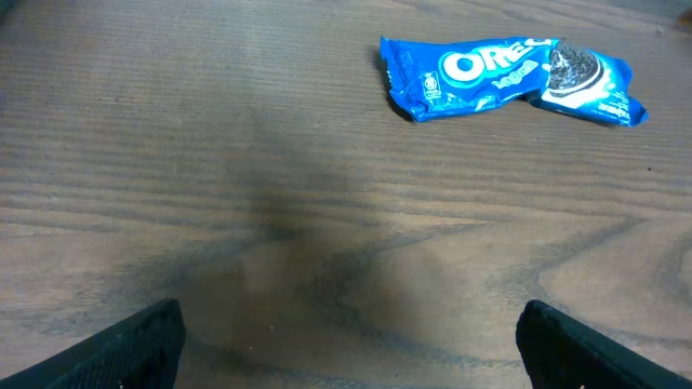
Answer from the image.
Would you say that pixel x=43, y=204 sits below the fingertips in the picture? no
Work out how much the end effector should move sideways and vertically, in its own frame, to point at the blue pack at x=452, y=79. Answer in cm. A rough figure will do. right by 6 cm; up by 4 cm
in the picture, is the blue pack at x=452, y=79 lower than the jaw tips no
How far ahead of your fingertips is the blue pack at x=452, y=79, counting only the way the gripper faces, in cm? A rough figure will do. 15 cm
